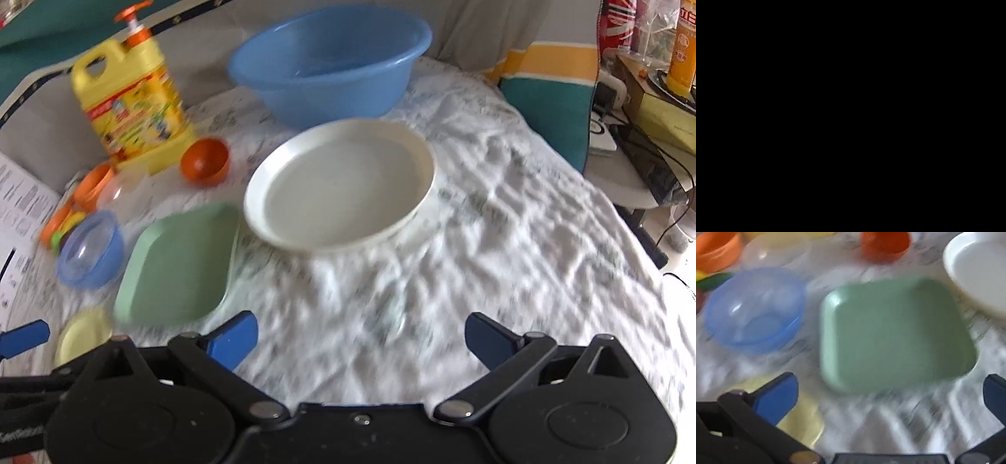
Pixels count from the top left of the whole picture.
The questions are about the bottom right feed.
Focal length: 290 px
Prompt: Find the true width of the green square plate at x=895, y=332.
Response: 14.5 cm

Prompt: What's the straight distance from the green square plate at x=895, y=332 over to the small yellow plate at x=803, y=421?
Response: 12.5 cm

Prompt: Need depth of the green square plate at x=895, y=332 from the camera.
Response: 28.7 cm

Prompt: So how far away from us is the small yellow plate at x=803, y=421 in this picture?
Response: 21.1 cm

